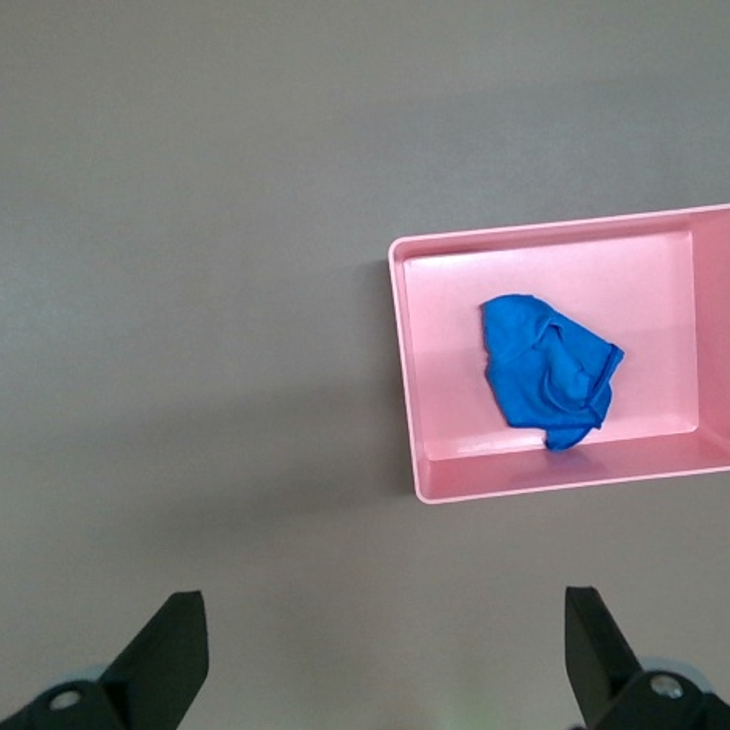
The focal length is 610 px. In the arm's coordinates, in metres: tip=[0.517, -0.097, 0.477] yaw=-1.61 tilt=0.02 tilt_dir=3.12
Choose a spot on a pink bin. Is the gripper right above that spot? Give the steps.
Pink bin: at (408, 379)
Where the gripper would land: (410, 381)
Offset right in the image: about -0.001 m
Offset up in the image: about 0.001 m
Image right, in the arm's axes = (cos(yaw), sin(yaw)) = (cos(-1.61), sin(-1.61)) = (-0.039, -0.999)
Image up, in the arm's axes = (-sin(yaw), cos(yaw)) = (0.999, -0.039)
Move = offset right * image right + offset up * image up = -0.001 * (-0.039, -0.999) + 0.001 * (0.999, -0.039) = (0.001, 0.001) m
Goal = tip + move = (0.517, -0.097) + (0.001, 0.001) = (0.518, -0.096) m
Length of the move = sqrt(0.001^2 + 0.001^2) = 0.001 m
Lined up (within 0.02 m)? 0.001 < 0.02, so yes
